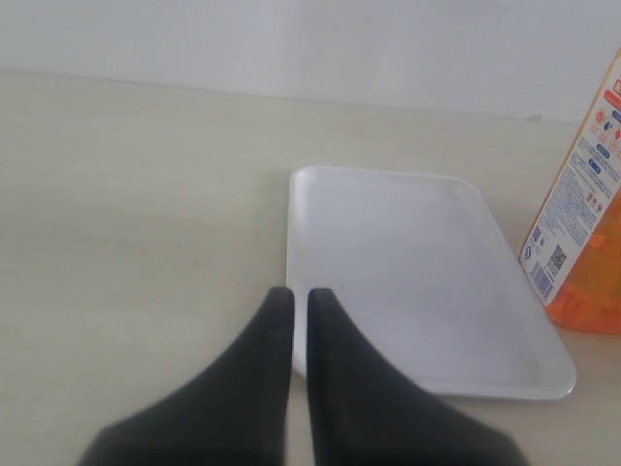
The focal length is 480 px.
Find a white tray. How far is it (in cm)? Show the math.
Position in the image: (412, 252)
Edges: (286, 274), (532, 290)
Apparent span = √((532 - 286)² + (290 - 274)²) = 247 px
Physical span ≈ 20.1 cm
Depth = focal length · physical span / apparent span = 480 · 20.1 / 247 = 39.1 cm
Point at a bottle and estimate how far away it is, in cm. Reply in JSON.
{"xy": [570, 257], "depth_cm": 34.9}
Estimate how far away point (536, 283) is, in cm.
39.9
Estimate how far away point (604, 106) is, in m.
0.320
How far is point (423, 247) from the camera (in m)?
0.428
